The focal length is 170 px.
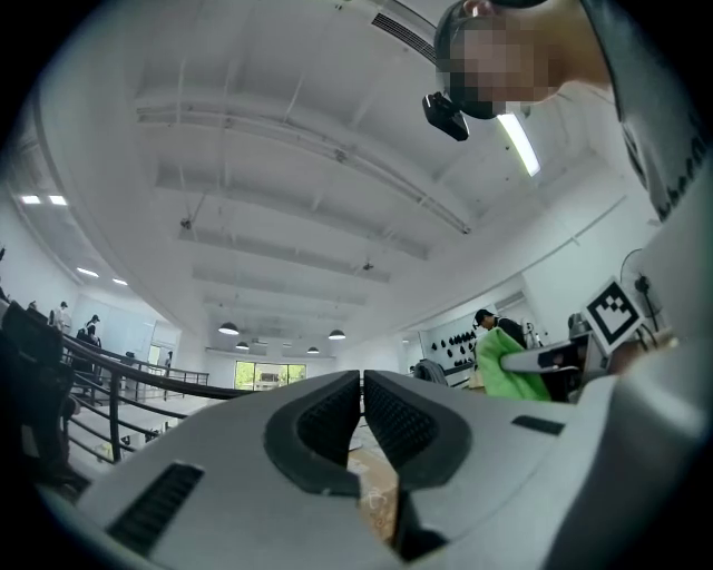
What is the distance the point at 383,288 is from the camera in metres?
5.143

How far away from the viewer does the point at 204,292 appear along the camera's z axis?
4.178m

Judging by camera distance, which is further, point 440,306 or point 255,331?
point 255,331

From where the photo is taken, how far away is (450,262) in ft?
11.426

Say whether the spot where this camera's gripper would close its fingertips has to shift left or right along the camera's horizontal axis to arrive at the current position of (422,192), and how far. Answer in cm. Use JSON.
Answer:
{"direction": "right", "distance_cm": 100.4}

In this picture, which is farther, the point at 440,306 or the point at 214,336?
the point at 214,336

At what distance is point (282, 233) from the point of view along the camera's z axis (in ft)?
10.375

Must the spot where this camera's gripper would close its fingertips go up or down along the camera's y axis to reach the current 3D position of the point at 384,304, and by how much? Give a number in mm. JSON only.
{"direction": "down", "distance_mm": 546}

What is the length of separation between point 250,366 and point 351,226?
621.3 cm

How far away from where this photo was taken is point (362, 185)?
2.373 m

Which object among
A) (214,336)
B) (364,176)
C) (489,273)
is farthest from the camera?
(214,336)

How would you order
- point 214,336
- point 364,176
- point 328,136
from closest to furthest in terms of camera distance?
point 328,136, point 364,176, point 214,336

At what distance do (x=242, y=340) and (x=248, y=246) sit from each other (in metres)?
4.434

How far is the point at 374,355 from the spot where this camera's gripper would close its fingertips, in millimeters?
5691

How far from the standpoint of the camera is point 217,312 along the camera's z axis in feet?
15.760

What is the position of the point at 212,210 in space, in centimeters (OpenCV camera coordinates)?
(-267.5, -137.1, 237.5)

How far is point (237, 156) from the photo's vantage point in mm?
1689

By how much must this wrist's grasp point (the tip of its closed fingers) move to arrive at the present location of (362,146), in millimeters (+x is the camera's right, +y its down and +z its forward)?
(62, -1767, 1609)

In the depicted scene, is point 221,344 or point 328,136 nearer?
point 328,136

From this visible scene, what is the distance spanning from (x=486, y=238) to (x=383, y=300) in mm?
3192

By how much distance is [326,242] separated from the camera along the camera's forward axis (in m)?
3.502

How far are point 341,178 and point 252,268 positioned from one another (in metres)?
3.154

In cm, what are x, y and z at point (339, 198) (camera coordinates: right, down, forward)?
(-29.3, -142.8, 258.1)

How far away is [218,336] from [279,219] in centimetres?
567.2

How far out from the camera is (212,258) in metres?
3.330

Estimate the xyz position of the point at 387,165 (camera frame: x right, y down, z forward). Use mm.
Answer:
(402, -1600, 1940)

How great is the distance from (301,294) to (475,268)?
456.4 cm
